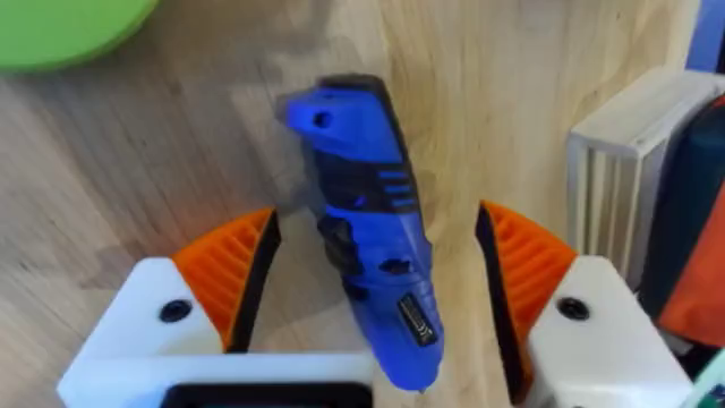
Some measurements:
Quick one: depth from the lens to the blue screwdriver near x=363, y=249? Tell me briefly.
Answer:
Around 18.9 cm.
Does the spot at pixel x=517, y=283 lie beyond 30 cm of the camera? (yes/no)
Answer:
No
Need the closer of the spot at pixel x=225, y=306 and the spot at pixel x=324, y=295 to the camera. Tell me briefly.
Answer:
The closer one is the spot at pixel x=225, y=306.
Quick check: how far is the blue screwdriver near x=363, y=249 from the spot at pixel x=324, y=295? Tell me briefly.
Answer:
Close to 6.1 cm.
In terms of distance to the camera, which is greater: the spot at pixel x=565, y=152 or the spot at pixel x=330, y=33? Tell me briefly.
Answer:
The spot at pixel x=565, y=152 is further away.
